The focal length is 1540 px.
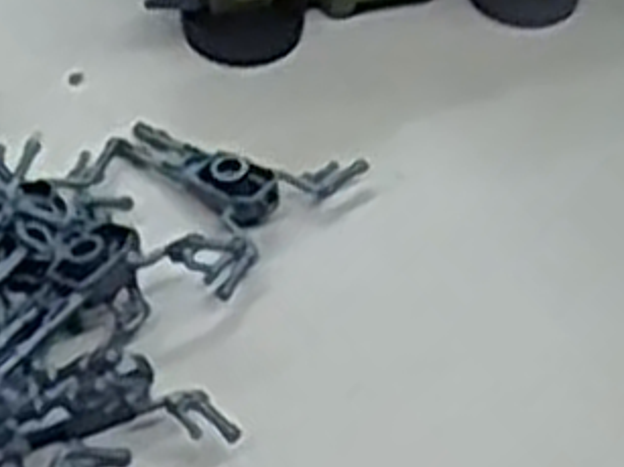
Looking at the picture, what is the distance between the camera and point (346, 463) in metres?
0.450

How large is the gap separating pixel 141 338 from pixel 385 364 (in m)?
0.075

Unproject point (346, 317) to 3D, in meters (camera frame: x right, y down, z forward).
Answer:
(0.011, 0.026, 0.485)

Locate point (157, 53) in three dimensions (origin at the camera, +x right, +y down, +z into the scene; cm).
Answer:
(-5.7, -6.6, 56.6)

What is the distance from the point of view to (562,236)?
1.659 ft

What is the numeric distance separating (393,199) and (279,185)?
3.8cm

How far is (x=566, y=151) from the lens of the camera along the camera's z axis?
0.534m

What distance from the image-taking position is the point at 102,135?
21.10 inches

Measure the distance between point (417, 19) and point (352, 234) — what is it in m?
0.120

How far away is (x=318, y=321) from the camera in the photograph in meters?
0.483

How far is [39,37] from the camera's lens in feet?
1.876

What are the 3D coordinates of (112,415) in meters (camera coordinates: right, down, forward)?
(-0.057, 0.052, 0.449)

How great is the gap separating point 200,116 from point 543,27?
5.55 inches

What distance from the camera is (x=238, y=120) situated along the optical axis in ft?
1.772

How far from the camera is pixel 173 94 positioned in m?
0.550

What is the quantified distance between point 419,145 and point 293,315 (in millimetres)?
85

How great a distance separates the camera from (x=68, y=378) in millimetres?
448
